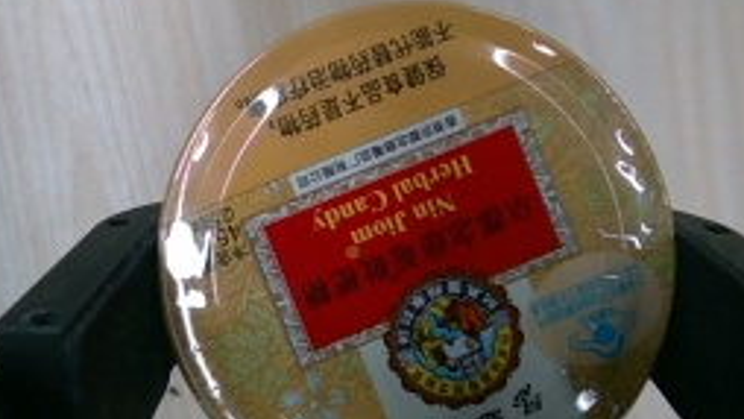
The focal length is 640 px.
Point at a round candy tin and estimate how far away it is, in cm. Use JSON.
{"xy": [417, 238], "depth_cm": 8.1}
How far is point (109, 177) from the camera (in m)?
0.186
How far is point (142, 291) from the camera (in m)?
0.082
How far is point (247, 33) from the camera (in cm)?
18.8
